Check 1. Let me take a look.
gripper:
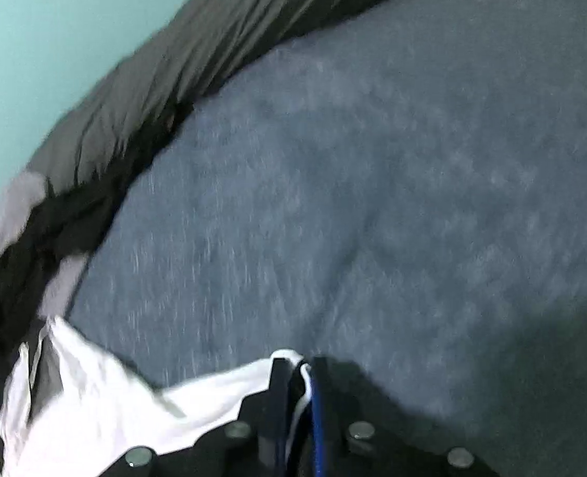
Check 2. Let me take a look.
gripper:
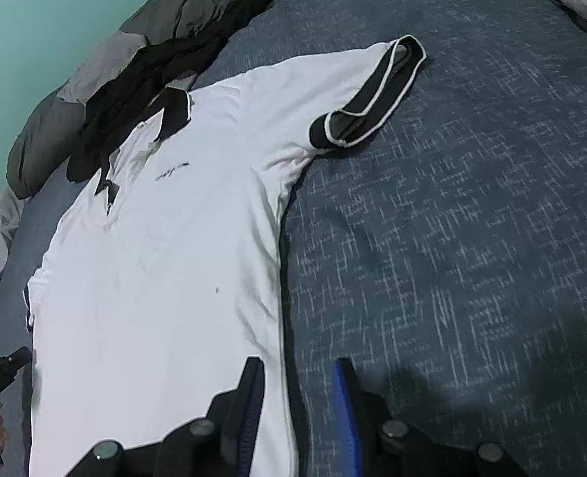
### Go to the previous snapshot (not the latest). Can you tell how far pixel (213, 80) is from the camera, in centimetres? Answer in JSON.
{"value_cm": 49.9}

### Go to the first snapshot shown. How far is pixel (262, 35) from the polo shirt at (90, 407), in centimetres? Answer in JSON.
{"value_cm": 55.4}

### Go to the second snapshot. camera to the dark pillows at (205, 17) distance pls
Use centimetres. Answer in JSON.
{"value_cm": 61.9}

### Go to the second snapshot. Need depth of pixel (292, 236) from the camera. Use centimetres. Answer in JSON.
{"value_cm": 21.7}

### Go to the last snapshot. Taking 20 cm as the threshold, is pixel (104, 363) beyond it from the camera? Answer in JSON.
{"value": true}

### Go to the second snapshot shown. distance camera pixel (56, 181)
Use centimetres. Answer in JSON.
{"value_cm": 77.7}

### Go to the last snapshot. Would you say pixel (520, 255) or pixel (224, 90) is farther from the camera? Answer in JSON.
{"value": "pixel (224, 90)"}

